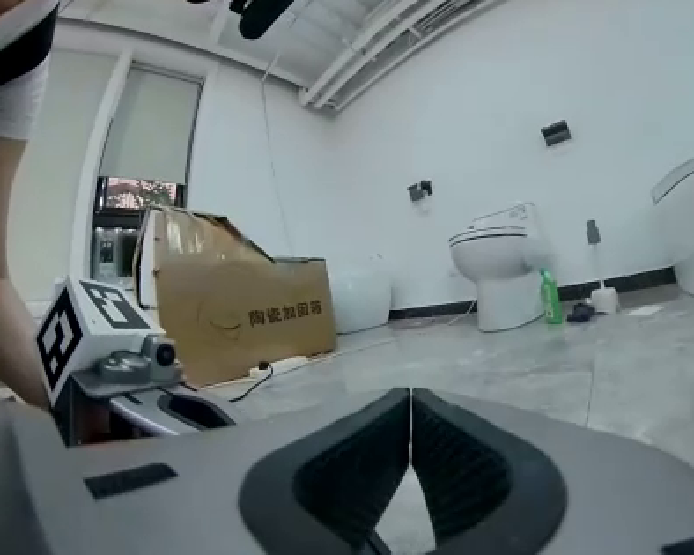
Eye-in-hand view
How far is the spot at (425, 185) from where the picture was taken? Report lengths in m. Number only.
2.01

What's the depth to the spot at (335, 51)? Report lengths in m. Number only.
2.39

What's the depth of the spot at (634, 141) in this frame? Report lengths in m. Number only.
0.84

Estimate the camera's range to the spot at (467, 155). Report lengths in m. Number only.
1.73

Distance of the spot at (381, 32) from the lens? Report lengths in m. Number only.
1.87

What is the depth value of the spot at (428, 92)? Report lengths in m. Number only.
1.94

